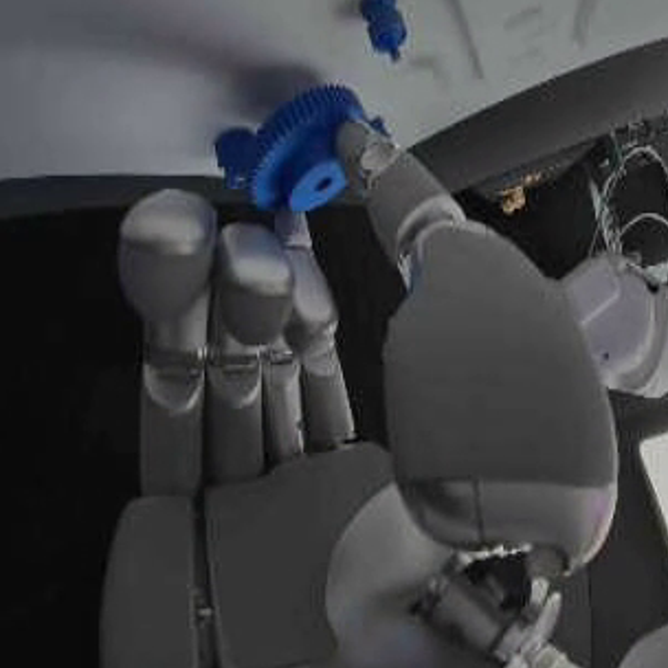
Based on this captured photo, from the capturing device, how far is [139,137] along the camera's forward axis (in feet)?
0.353

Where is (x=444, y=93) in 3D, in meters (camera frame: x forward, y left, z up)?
(0.154, -0.071, 0.122)

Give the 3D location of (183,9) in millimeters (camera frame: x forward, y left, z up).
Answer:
(60, 47, 75)

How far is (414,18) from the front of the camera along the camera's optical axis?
0.288 feet

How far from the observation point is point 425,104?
164mm

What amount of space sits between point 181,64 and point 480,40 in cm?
13.0

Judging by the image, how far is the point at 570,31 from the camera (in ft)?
0.299

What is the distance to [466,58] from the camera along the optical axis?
0.119 m

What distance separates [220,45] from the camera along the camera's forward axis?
79 mm

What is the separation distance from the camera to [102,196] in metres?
0.146

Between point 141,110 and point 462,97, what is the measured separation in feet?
0.634

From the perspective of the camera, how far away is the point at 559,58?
118 mm

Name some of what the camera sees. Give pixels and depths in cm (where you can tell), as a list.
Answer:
- gear (302,148)
- small blue peg (381,16): 7.4 cm

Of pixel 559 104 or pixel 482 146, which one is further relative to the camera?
pixel 482 146

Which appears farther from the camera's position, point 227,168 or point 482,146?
point 482,146

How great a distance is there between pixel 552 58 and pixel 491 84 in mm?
45

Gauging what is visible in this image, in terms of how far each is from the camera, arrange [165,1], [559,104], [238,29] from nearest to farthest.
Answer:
[165,1]
[238,29]
[559,104]

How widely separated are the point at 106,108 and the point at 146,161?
0.046 metres
